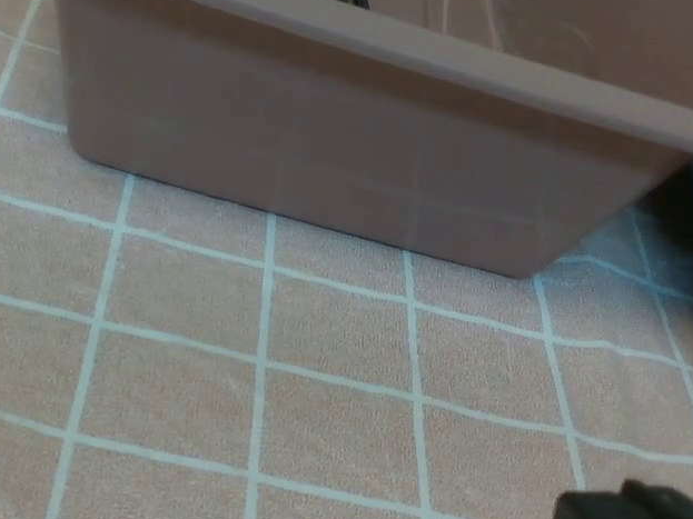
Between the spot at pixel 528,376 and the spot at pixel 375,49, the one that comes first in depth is the spot at pixel 375,49.
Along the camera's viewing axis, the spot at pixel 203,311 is 288 millimeters out.
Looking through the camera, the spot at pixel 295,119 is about 284 millimeters away.
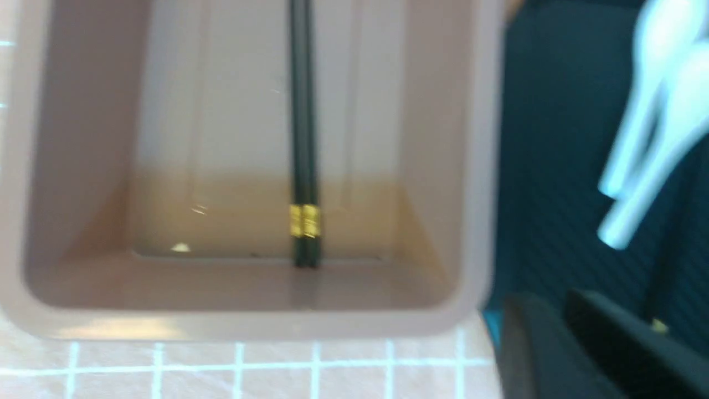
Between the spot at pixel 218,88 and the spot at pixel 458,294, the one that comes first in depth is the spot at pixel 458,294.
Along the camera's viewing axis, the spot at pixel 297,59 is 339 millimeters out.
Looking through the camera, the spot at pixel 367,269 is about 332 millimeters away.
